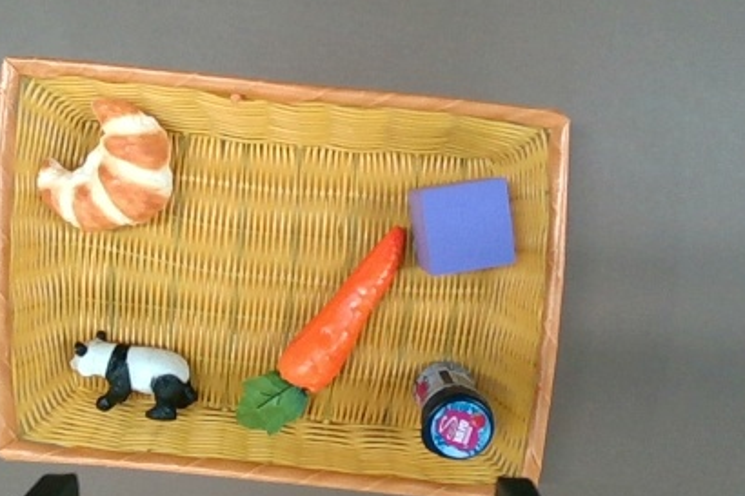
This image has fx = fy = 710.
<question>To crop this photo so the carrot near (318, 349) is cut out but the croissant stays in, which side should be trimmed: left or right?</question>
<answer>Right</answer>
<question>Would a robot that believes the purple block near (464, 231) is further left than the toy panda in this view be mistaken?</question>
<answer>Yes</answer>
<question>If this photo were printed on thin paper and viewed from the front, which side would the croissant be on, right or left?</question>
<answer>Left</answer>
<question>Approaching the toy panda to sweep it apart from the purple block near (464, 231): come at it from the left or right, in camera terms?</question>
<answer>Right</answer>
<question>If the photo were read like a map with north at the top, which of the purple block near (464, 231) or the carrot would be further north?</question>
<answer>The purple block</answer>
